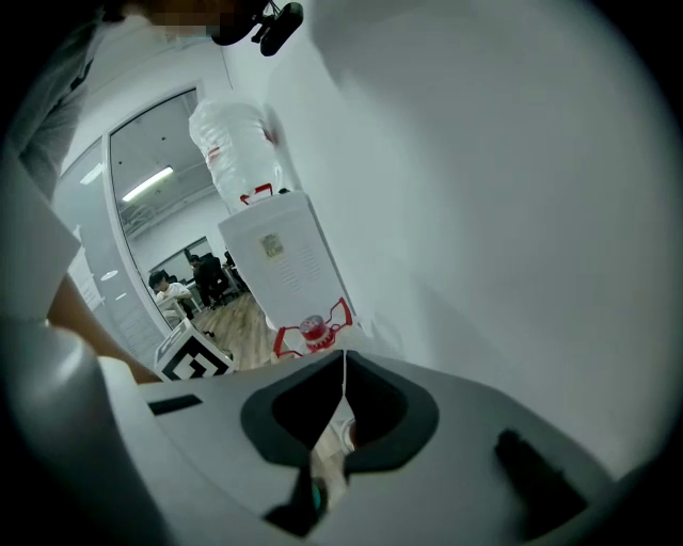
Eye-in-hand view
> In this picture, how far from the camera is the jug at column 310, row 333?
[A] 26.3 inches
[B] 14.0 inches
[B] 14.0 inches
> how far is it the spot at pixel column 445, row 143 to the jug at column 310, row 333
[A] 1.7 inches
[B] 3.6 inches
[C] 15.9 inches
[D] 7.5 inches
[C] 15.9 inches
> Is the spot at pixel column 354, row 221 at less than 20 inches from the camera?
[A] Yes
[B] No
[A] Yes
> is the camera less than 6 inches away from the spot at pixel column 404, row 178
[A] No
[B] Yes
[A] No
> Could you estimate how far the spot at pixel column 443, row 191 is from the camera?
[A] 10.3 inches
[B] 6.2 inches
[B] 6.2 inches
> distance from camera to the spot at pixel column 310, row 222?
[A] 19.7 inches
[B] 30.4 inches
[A] 19.7 inches
